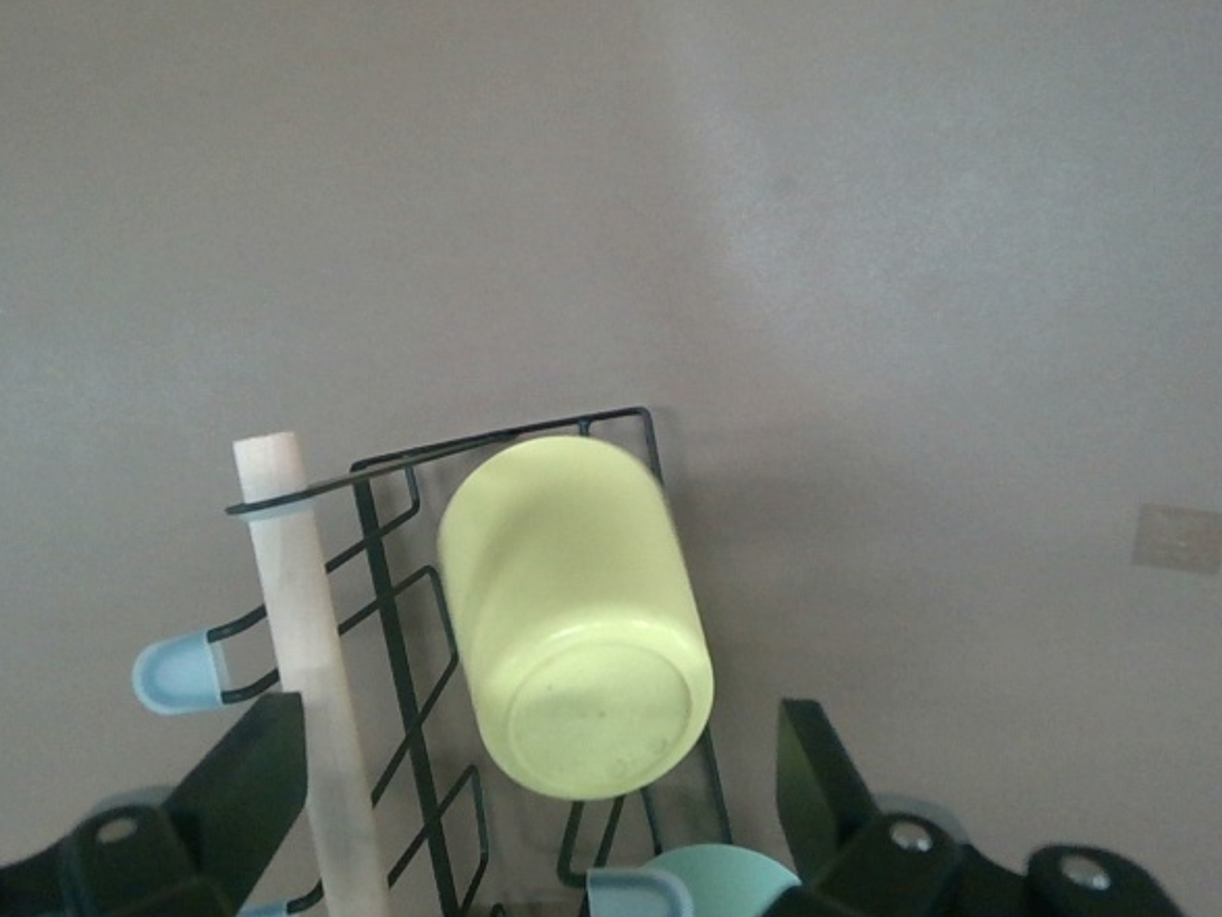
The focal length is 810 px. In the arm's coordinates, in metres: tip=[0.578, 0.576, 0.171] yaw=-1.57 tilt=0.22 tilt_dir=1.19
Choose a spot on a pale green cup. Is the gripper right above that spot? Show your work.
Pale green cup: pixel (740, 884)
Going straight down, the gripper lands at: (565, 691)
Gap right in the image ≈ 0.037 m
Gap up in the image ≈ -0.082 m
Image right, in the arm's axes = (cos(yaw), sin(yaw)) = (cos(-1.57), sin(-1.57)) = (0.001, -1.000)
Image up, in the arm's axes = (-sin(yaw), cos(yaw)) = (1.000, 0.001)
Move = gap right · image right + gap up · image up = 0.037 · (0.001, -1.000) + (-0.082) · (1.000, 0.001) = (-0.082, -0.037) m
New position = tip + move = (0.578, 0.576) + (-0.082, -0.037) = (0.496, 0.539) m
Length of the move = √((-0.082)² + (-0.037)²) = 0.090 m
Lined up (within 0.02 m)? 0.090 ≥ 0.02, so no
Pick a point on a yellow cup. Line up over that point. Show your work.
Yellow cup: pixel (578, 618)
Going straight down, the gripper lands at: (565, 691)
Gap right in the image ≈ 0.004 m
Gap up in the image ≈ 0.016 m
Image right, in the arm's axes = (cos(yaw), sin(yaw)) = (cos(-1.57), sin(-1.57)) = (0.001, -1.000)
Image up, in the arm's axes = (-sin(yaw), cos(yaw)) = (1.000, 0.001)
Move = gap right · image right + gap up · image up = 0.004 · (0.001, -1.000) + 0.016 · (1.000, 0.001) = (0.016, -0.004) m
New position = tip + move = (0.578, 0.576) + (0.016, -0.004) = (0.594, 0.572) m
Length of the move = √(0.016² + (-0.004)²) = 0.016 m
Lined up to begin with (within 0.02 m)? 0.016 < 0.02, so yes
